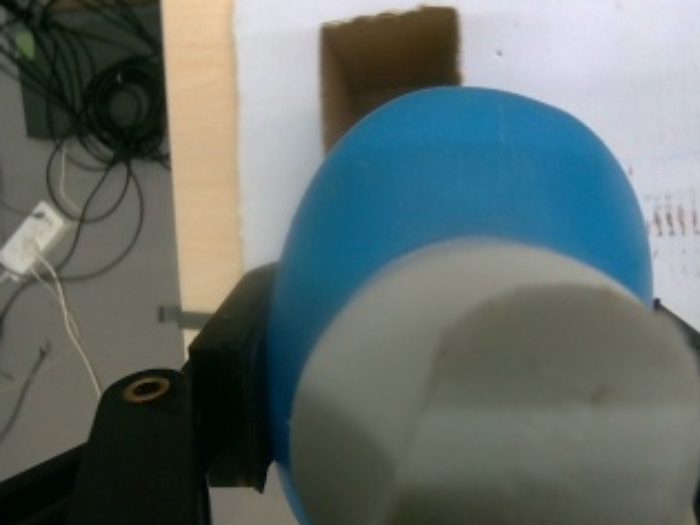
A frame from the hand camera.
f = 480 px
A straight line from the floor @ (10, 219) to the spot at pixel (201, 72) would be 1.144 m long.
Along the camera's viewing axis, the spot at pixel (332, 101) is 0.373 m out.
The camera is separated from the floor @ (10, 219) by 1.374 m.
The range from the camera to the spot at pixel (212, 299) is 0.557 m.
Behind the spot at pixel (201, 72), at a greater camera distance, sits the spot at pixel (61, 317), by 0.844 m.
